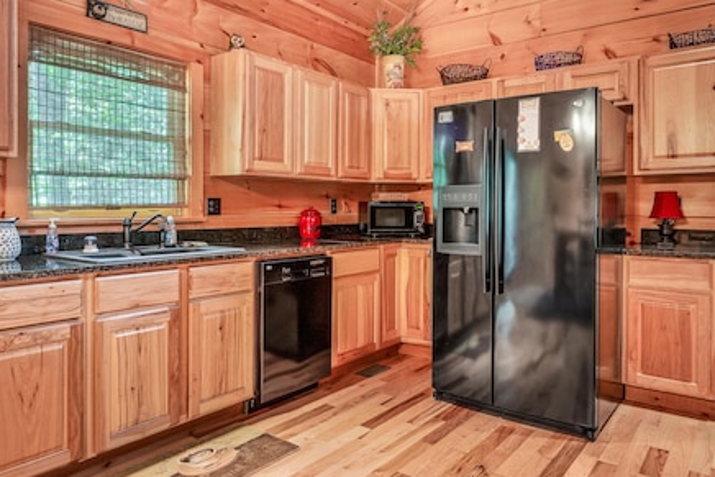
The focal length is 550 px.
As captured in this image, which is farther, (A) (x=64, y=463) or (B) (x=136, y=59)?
(B) (x=136, y=59)

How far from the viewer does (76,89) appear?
278cm

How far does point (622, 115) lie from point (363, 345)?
2.20 meters

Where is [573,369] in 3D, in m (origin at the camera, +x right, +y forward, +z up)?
(1.11, 2.90, -0.68)

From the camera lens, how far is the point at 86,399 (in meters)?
2.27

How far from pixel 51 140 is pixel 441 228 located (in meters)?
2.17

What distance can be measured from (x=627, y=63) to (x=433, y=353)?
7.19 feet

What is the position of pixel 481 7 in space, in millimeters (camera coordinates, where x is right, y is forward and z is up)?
(1005, 4429, 1885)

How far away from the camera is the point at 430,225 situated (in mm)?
4634

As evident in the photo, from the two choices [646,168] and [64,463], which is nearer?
[64,463]

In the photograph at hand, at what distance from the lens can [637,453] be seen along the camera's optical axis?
271 cm

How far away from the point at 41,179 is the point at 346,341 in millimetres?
2056

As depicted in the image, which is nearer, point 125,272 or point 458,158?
point 125,272

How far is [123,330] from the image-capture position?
7.82 ft

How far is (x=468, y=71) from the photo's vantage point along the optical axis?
4220mm

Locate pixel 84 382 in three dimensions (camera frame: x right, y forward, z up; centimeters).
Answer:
(-114, 226, -60)

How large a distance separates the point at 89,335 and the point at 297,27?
109 inches

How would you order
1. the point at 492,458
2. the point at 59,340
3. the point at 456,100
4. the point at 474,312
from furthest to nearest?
the point at 456,100, the point at 474,312, the point at 492,458, the point at 59,340

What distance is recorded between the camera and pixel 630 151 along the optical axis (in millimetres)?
3603

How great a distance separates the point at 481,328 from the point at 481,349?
12cm

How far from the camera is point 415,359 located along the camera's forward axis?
13.8ft

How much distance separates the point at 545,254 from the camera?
9.64 feet

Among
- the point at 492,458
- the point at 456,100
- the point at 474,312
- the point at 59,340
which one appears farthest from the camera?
the point at 456,100
